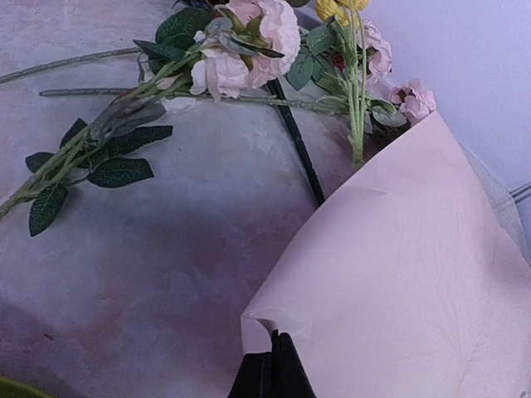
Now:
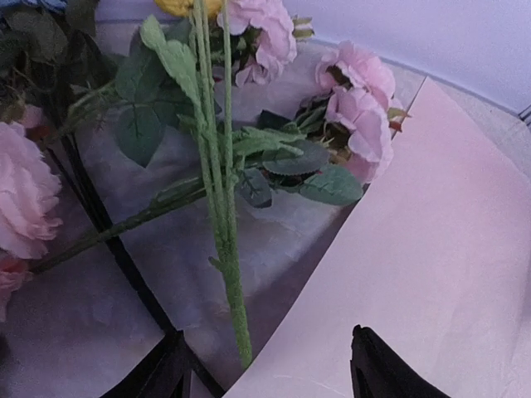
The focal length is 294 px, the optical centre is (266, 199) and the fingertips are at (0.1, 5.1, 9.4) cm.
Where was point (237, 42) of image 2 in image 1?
[361, 53]
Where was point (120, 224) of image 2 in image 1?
[291, 101]
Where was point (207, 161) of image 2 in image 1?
[351, 94]
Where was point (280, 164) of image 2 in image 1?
[380, 116]
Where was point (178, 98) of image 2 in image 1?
[325, 65]
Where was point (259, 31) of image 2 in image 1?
[374, 52]
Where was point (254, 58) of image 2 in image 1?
[367, 65]
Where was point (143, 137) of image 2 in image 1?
[300, 74]
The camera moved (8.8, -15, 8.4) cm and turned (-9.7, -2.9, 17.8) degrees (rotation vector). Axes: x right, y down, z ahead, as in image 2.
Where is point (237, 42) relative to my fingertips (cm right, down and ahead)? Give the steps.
Match in image 1: (361, 53)
Lens distortion: too large to triangulate
Depth ≈ 20.2 cm
Right of the camera ≈ -2.2 cm
Down from the camera ≈ -12.0 cm
From the fingertips = (right, down, depth) - fingertips = (-2.2, -12.0, 20.2) - (0.1, 5.1, 9.4) = (-2.3, -17.1, 10.8) cm
If I closed now, would that point be between the fingertips? no
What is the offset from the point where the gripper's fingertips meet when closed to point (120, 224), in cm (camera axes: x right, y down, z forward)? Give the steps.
Match in image 1: (291, 101)
Lens distortion: significant, but it mostly cancels in the depth
With the camera's turn undone = (291, 101) rotated by (9.7, 2.9, -17.8) degrees = (267, 36)
Disparity in y = 36 - 224 = -188 px
Pixels from centre = 36 - 199 = -163 px
Depth = (focal length · move down - pixels from centre · move ahead) / disparity = (294 · (-15) - (-163) · 8.4) / (-188) = (-4410 - (-1369.2)) / (-188) = -3040.8 / (-188) = 16.2 cm
Right of the camera ≈ -8.8 cm
Down from the camera ≈ 1.5 cm
From the fingertips = (right, down, depth) - fingertips = (-8.8, 1.5, 16.2) - (0.1, 5.1, 9.4) = (-8.9, -3.6, 6.8) cm
If I closed now, would that point be between the fingertips? no
